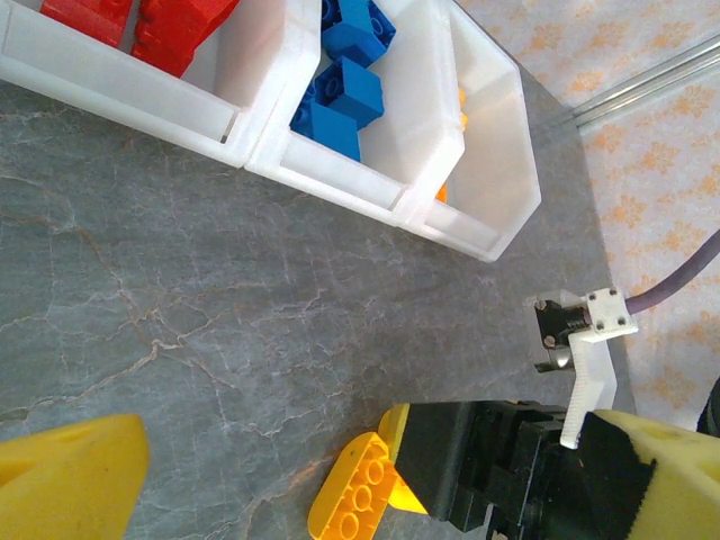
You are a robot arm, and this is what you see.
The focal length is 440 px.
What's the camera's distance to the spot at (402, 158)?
roughly 308 mm

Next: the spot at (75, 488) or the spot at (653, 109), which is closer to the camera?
the spot at (75, 488)

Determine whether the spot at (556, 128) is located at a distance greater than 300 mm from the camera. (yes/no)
yes

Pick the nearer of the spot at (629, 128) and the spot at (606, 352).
the spot at (606, 352)

